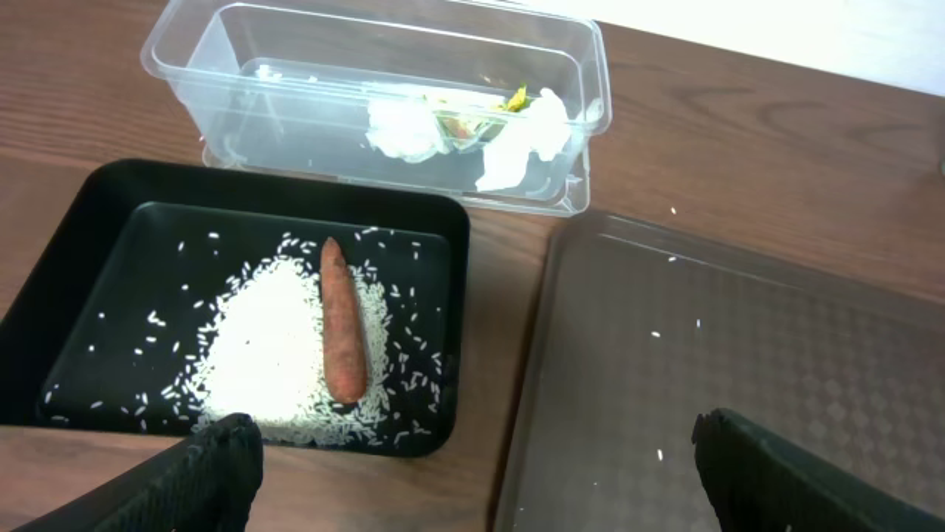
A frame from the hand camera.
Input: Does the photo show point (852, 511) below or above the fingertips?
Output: below
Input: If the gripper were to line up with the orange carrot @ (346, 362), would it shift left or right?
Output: left
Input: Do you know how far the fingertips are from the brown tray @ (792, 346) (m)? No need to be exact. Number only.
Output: 0.38
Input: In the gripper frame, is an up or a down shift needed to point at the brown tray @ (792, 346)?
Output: down
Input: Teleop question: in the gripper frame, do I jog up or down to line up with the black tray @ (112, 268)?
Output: down
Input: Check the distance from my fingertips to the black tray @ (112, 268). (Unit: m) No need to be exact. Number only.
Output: 0.36
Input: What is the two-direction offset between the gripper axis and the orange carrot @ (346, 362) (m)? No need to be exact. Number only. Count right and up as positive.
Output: [-0.08, -0.12]
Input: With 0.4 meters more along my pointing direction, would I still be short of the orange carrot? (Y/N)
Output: N
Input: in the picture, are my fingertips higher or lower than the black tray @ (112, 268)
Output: lower
